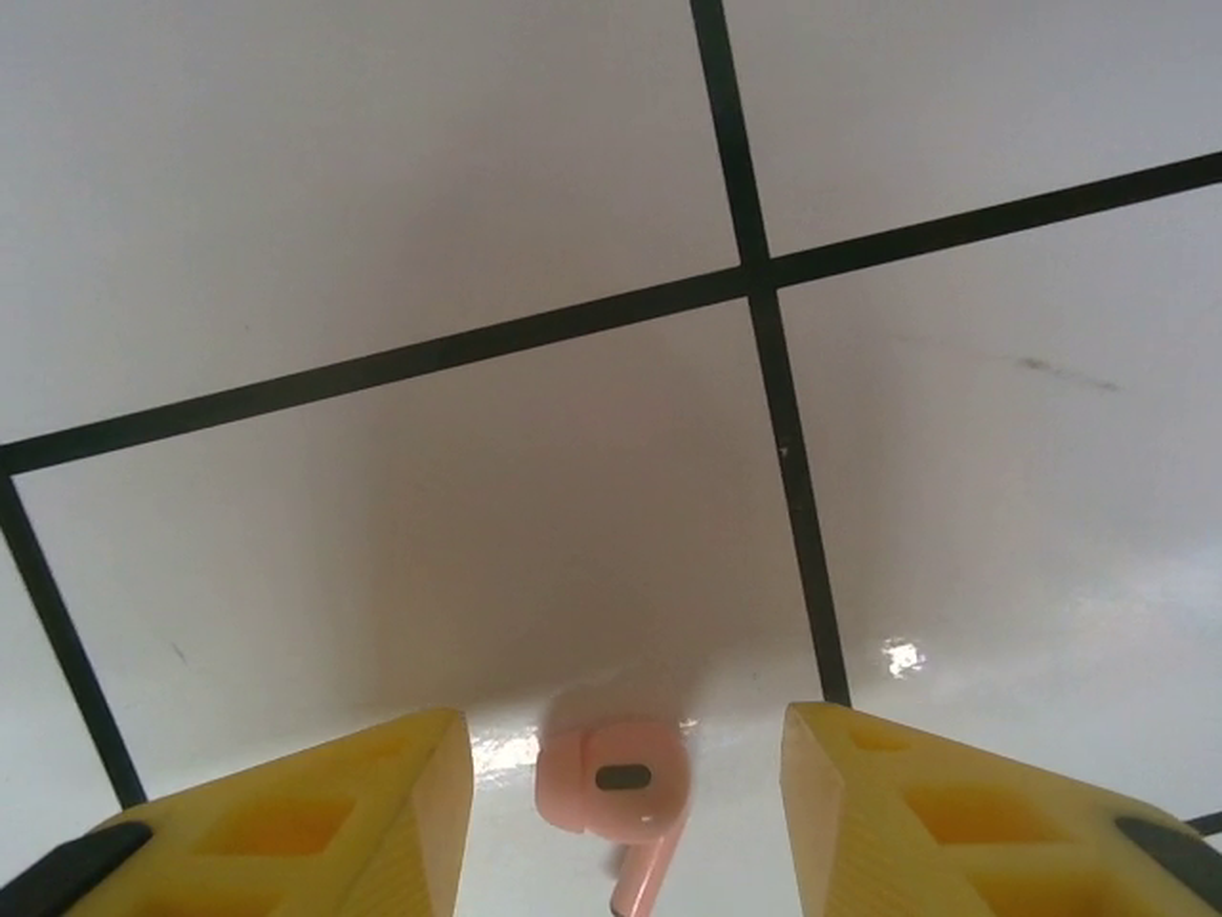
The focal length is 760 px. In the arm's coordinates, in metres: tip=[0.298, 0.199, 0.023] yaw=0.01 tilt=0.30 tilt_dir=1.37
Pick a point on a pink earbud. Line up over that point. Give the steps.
Pink earbud: pixel (613, 782)
Where the gripper would land: (619, 693)
Error right in the image ≈ -0.002 m
Error up in the image ≈ -0.009 m
Image right, in the arm's axes = (cos(yaw), sin(yaw)) = (cos(0.01), sin(0.01)) = (1.000, 0.010)
Image up, in the arm's axes = (-sin(yaw), cos(yaw)) = (-0.010, 1.000)
Move = error right * image right + error up * image up = -0.002 * (1.000, 0.010) + (-0.009) * (-0.010, 1.000) = (-0.002, -0.009) m
New position = tip + move = (0.298, 0.199) + (-0.002, -0.009) = (0.296, 0.190) m
Length of the move = sqrt((-0.002)^2 + (-0.009)^2) = 0.009 m
Already lined up (within 0.02 m)? 0.009 < 0.02, so yes
